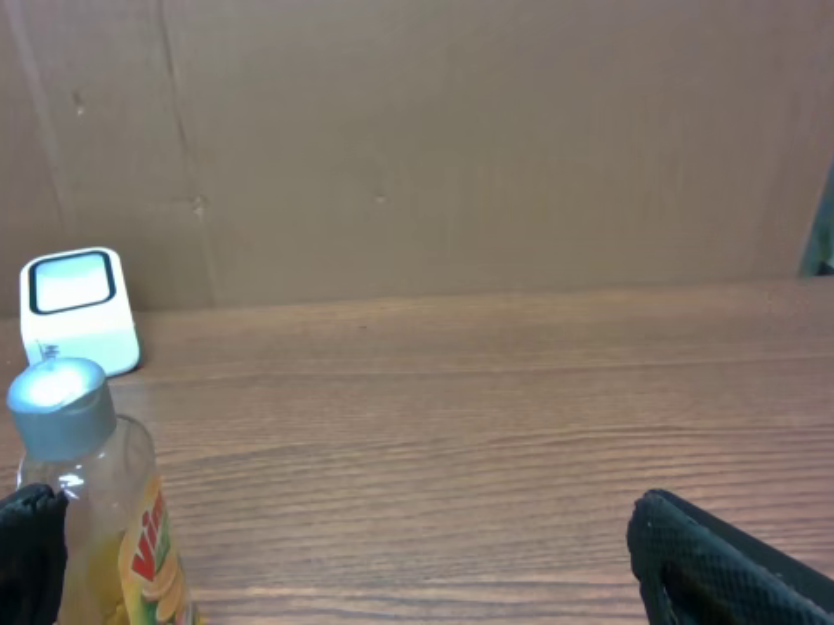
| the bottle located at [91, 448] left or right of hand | Left. |
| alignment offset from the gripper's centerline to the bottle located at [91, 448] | Left by 9.1 cm, down by 5.0 cm. |
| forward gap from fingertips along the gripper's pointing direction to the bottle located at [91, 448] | 8.0 cm. |
